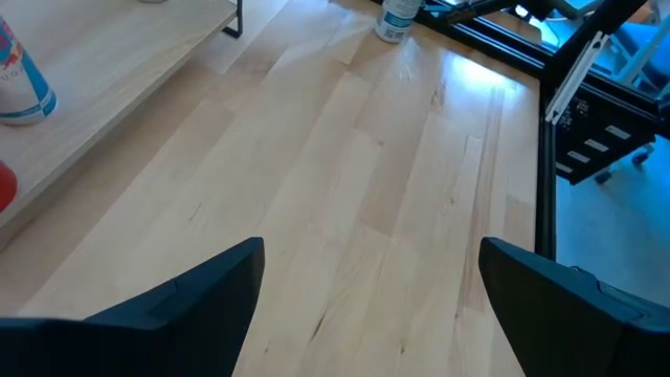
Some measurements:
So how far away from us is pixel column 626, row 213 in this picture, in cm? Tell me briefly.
Looks like 172.7 cm.
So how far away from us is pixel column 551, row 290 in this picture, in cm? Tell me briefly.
Looks like 7.4 cm.
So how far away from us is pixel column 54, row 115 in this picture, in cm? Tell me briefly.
Looks like 32.2 cm.
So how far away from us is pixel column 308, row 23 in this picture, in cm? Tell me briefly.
Looks like 54.7 cm.
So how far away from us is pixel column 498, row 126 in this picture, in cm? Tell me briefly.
Looks like 53.9 cm.
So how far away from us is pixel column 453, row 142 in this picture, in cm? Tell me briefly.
Looks like 49.6 cm.
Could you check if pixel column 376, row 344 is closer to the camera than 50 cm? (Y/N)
Y
